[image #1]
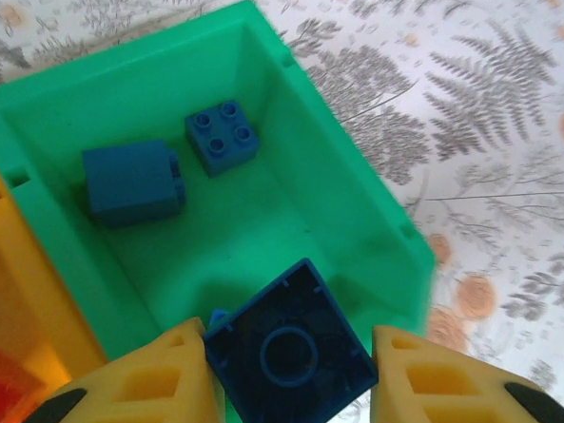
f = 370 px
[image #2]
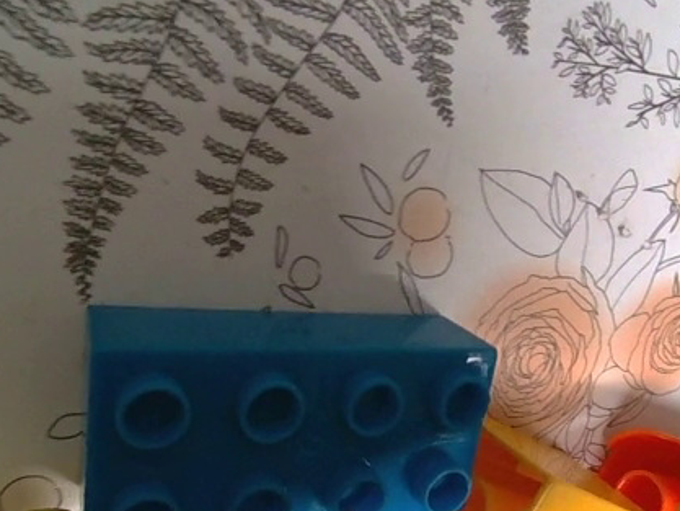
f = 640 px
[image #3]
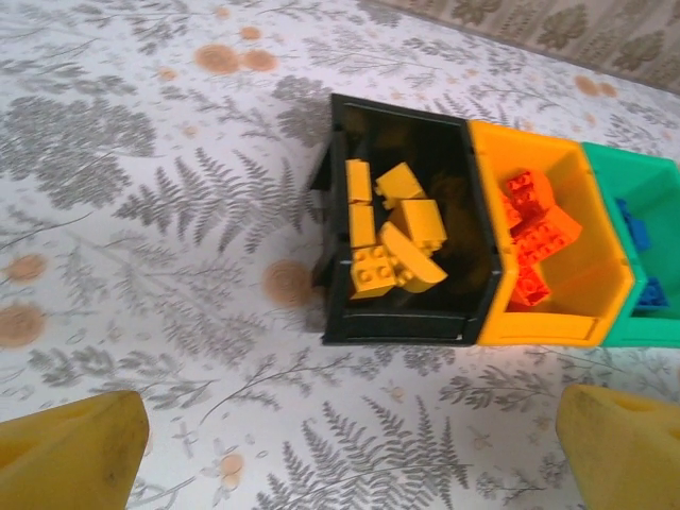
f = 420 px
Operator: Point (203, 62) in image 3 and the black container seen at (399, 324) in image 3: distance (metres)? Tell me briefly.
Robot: Around 0.308 meters.
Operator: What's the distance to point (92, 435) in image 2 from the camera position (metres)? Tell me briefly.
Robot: That's 0.082 meters.
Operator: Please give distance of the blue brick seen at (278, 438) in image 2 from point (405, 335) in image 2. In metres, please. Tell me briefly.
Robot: My estimate is 0.028 meters.
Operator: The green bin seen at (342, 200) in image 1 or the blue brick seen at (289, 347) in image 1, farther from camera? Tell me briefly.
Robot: It would be the green bin.
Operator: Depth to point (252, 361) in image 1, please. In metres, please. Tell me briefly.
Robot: Point (252, 361) in image 1 sits about 0.080 meters away.
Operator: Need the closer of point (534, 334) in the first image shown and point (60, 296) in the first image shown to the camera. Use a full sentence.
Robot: Point (60, 296) in the first image shown is nearer the lens.
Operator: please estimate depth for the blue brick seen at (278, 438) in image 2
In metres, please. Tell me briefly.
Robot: 0.089 meters, roughly.
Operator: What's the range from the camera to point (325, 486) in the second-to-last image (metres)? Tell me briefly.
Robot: Point (325, 486) in the second-to-last image sits about 0.097 meters away.
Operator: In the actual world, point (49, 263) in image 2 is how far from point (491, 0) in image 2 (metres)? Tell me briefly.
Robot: My estimate is 0.085 meters.
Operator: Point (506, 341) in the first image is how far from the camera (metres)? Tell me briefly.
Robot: Estimated at 0.233 meters.
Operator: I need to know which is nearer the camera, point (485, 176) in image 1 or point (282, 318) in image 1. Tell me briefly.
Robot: Point (282, 318) in image 1 is the nearer one.
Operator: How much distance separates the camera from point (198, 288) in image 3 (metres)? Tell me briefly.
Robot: 0.300 meters, roughly.
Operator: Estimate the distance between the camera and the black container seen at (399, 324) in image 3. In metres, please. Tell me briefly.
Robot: It's roughly 0.289 meters from the lens.
